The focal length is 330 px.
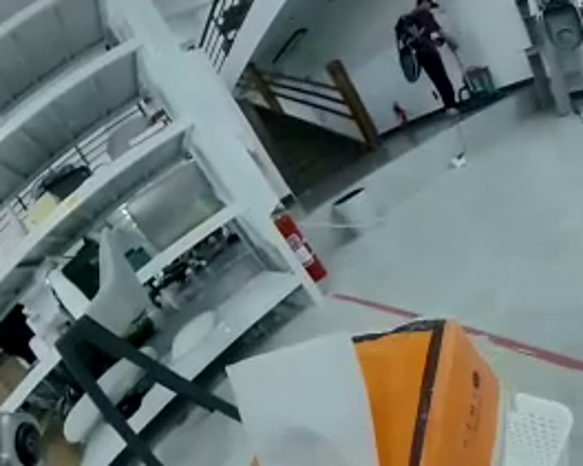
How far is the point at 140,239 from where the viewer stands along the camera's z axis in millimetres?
1541

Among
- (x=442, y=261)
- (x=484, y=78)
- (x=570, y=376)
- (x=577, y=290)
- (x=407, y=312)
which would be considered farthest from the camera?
(x=484, y=78)

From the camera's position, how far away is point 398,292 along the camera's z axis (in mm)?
1258

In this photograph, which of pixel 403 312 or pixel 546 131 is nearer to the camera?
pixel 403 312

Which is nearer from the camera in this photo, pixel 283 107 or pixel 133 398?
pixel 133 398

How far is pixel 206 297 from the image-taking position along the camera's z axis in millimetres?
2079

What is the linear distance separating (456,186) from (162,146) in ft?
5.603

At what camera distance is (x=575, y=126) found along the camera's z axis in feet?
6.781

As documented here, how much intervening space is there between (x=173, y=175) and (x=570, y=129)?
261.3cm

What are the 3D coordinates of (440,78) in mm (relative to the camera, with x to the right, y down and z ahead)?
(1544, -1855, 3672)

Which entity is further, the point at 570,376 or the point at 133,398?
the point at 133,398

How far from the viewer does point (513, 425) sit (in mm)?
351

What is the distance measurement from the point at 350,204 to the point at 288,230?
0.516 meters

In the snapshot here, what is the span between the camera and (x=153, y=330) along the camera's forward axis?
2.193 m

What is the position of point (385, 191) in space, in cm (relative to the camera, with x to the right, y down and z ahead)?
(65.9, -32.5, 246.1)

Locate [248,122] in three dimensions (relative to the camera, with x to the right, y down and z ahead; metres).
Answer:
(-0.512, -1.267, 4.151)

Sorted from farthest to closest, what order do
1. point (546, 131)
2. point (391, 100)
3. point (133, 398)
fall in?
point (391, 100), point (546, 131), point (133, 398)

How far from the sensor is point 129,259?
58.01 inches

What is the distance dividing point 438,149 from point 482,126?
649mm

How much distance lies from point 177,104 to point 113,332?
4.356ft

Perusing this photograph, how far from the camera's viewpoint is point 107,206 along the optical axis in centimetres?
183.6

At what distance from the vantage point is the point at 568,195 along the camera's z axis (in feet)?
3.867

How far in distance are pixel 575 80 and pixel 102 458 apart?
490.7 cm
